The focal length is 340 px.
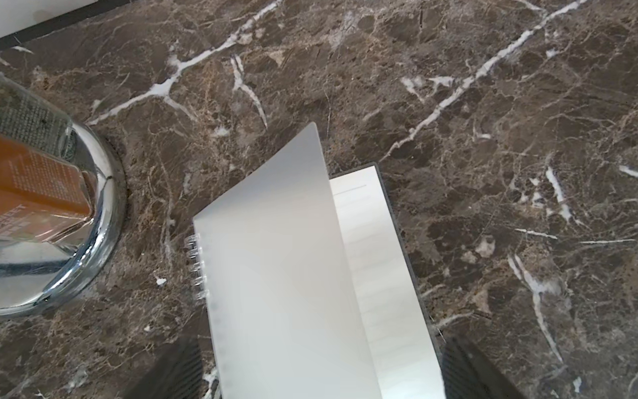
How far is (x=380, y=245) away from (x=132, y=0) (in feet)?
1.024

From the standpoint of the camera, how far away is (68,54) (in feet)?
0.971

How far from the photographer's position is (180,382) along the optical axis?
0.282ft

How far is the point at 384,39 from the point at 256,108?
127mm

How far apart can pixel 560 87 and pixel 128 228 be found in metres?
0.367

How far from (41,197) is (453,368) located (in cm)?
23.1

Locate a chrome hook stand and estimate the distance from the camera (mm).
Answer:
(53, 281), 244 mm

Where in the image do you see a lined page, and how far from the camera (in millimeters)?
[382,281], 251 millimeters

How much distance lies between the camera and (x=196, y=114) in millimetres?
281

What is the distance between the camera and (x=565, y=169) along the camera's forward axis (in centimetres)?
26.0

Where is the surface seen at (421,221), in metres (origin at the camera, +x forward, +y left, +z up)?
(0.259, -0.078, -0.014)

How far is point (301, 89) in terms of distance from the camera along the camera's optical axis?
0.922 ft

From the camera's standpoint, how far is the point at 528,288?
0.248 metres

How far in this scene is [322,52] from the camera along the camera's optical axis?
0.939 ft

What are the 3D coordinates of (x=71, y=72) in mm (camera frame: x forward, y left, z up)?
(292, 222, 107)

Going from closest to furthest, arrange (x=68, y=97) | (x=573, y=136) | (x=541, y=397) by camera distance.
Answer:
(x=541, y=397) → (x=573, y=136) → (x=68, y=97)

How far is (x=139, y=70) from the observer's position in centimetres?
29.0

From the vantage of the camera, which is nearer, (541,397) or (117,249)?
(541,397)
